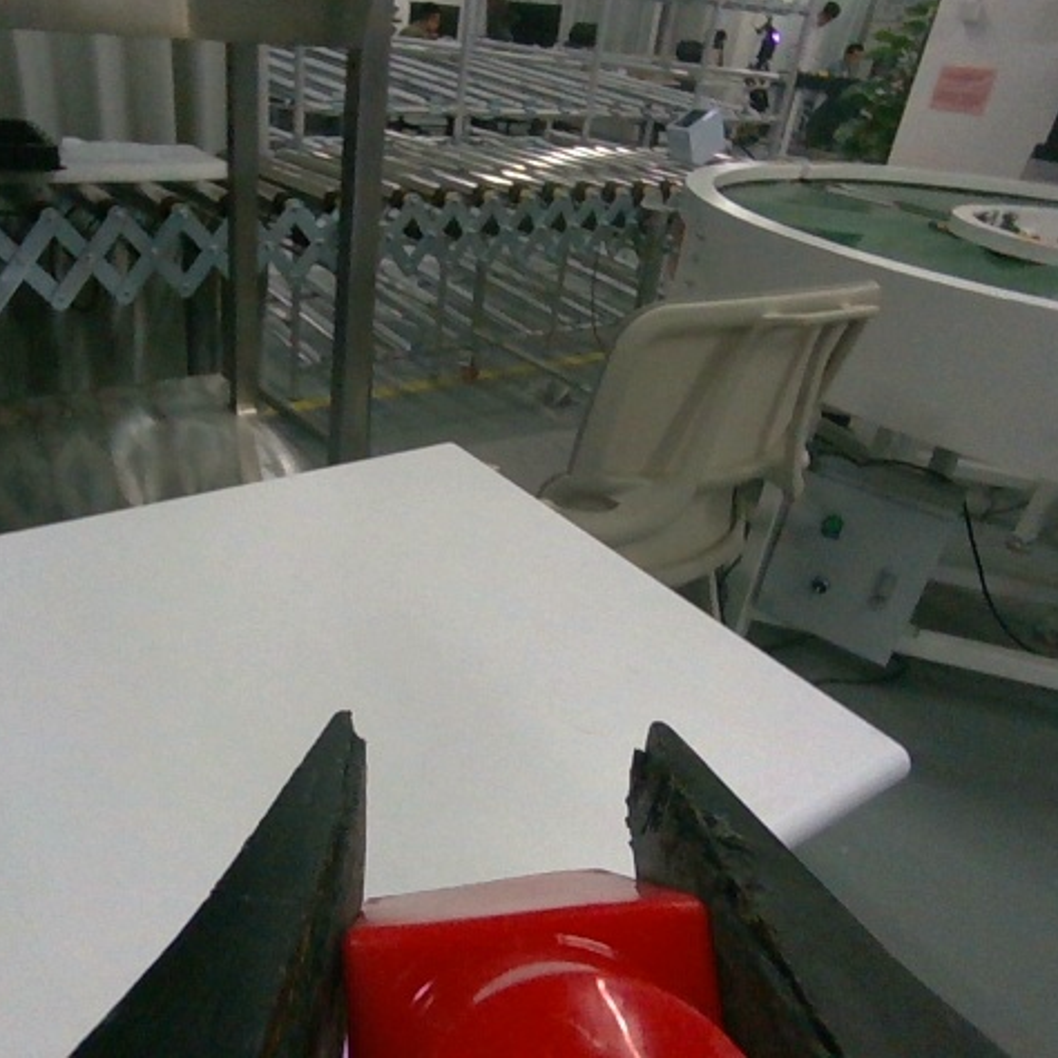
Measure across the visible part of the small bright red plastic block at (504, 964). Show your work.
Real size ≈ 3.2 cm
Edges: (347, 964), (713, 964)
Apparent size = 713 − 347 = 366 px
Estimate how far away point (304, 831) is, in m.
0.078
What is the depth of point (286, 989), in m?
0.063
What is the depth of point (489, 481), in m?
0.823
